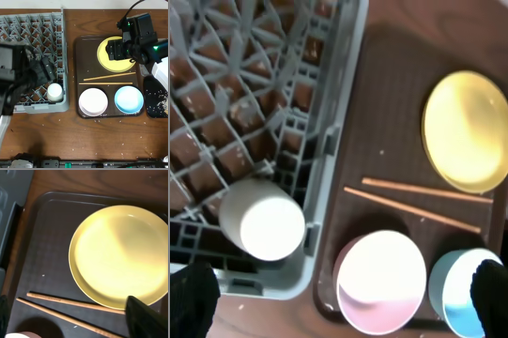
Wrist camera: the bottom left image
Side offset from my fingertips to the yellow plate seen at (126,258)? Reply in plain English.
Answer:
Close to 11 cm right.
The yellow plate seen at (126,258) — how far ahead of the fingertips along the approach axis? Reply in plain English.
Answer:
18 cm more.
